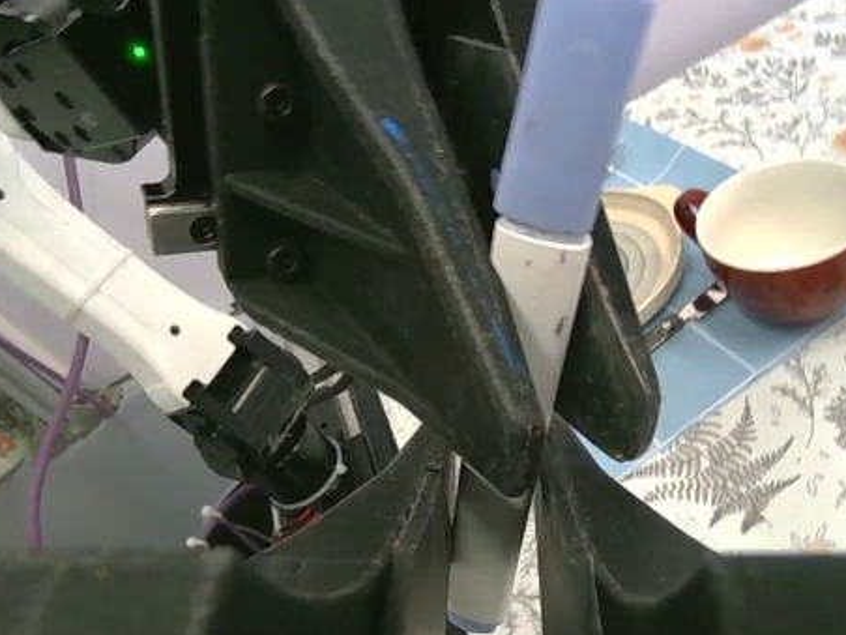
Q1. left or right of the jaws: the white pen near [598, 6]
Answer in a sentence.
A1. Horizontally, the white pen near [598, 6] is offset from the gripper to the right.

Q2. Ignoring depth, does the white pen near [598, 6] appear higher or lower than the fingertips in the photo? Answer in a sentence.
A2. The white pen near [598, 6] is higher in the photo.

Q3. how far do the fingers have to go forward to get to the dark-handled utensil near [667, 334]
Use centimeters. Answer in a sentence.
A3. The dark-handled utensil near [667, 334] lies ahead of the gripper tips, along the gripper axis, by 26.8 cm.

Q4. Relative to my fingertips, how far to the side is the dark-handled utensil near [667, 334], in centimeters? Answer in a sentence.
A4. To be in line with the dark-handled utensil near [667, 334], the fingertips should slide 12.0 cm to the right.

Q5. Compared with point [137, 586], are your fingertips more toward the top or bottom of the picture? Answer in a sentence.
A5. The fingertips are nearer the top of the picture than point [137, 586].

